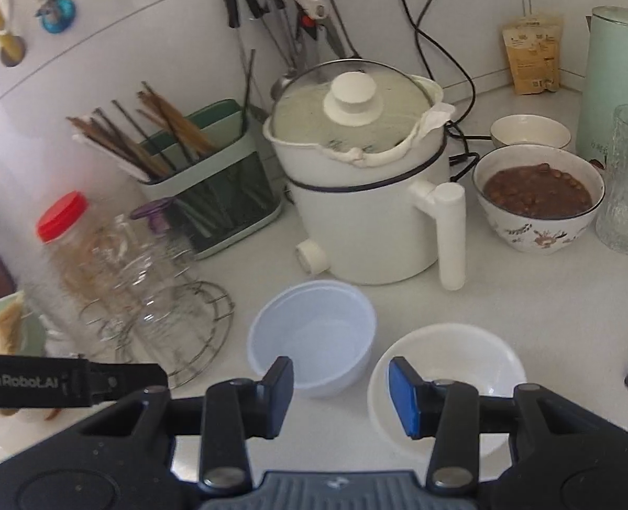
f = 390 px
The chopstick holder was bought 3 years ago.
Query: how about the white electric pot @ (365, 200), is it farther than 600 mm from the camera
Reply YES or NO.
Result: NO
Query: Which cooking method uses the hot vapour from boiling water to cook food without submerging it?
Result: Steaming
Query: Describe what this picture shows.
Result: A black robotic gripper reaches over a white kitchen counter holding bowls, a lidded white pot, a holder full of chopsticks and some glassware.
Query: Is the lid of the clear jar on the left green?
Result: No, that jar's lid is red.
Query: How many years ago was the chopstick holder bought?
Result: It was bought 3 years ago.
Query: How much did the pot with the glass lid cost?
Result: The photo doesn't show what the pot cost, so I can't tell.
